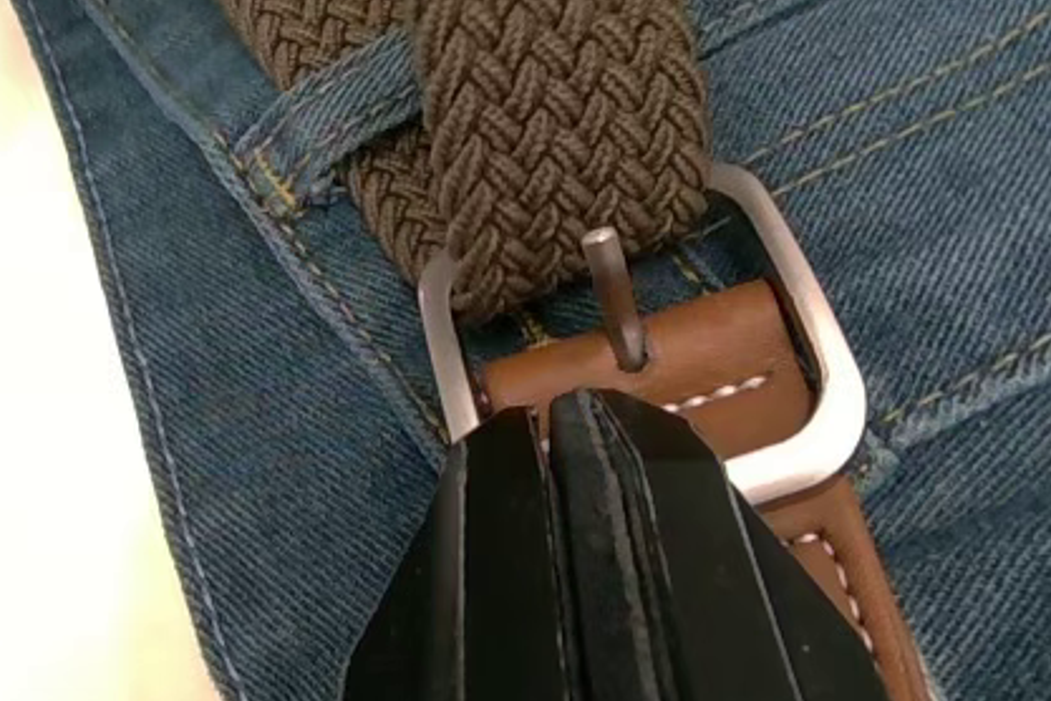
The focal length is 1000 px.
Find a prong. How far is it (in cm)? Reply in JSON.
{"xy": [608, 271], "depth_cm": 10.0}
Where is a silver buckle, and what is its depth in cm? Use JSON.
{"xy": [805, 460], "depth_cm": 8.8}
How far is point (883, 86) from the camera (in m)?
0.114
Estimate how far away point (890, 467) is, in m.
0.094
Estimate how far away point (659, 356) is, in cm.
9.8
